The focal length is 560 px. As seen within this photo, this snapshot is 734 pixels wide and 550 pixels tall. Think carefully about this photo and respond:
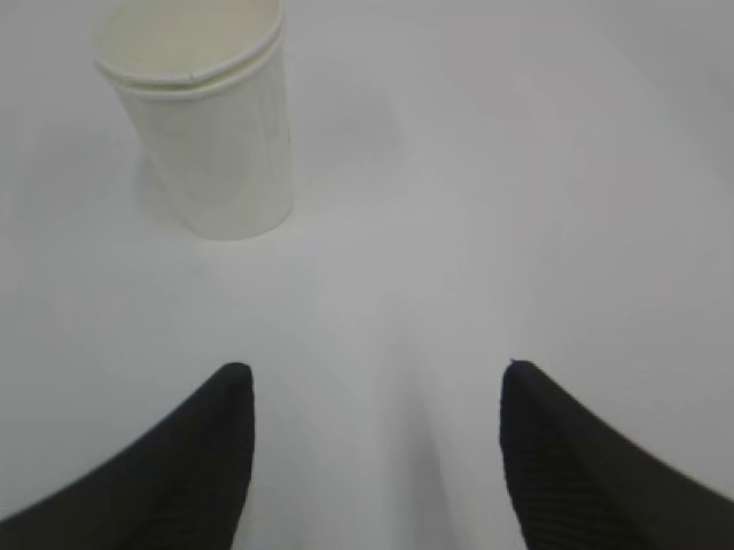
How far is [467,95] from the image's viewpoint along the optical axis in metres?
0.313

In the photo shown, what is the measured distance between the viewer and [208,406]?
0.097 m

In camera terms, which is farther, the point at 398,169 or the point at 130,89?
the point at 398,169

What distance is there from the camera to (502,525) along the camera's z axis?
16.7cm

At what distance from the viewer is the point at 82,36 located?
37.2cm

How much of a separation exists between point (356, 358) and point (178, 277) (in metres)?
0.085

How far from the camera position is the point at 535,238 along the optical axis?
242 millimetres

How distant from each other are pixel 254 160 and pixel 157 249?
6.5cm

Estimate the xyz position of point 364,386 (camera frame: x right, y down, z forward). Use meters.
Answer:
(-0.001, 0.046, 0.200)

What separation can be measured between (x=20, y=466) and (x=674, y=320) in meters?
0.233

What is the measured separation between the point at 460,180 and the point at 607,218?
0.067 m

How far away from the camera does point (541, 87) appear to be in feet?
1.034

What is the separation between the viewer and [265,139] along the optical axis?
21.6cm

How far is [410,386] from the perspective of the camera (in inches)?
7.83

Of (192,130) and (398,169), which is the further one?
(398,169)

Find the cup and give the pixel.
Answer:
(207, 120)

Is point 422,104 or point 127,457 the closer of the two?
point 127,457

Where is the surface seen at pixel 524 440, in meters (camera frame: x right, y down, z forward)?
(0.029, 0.034, 0.104)
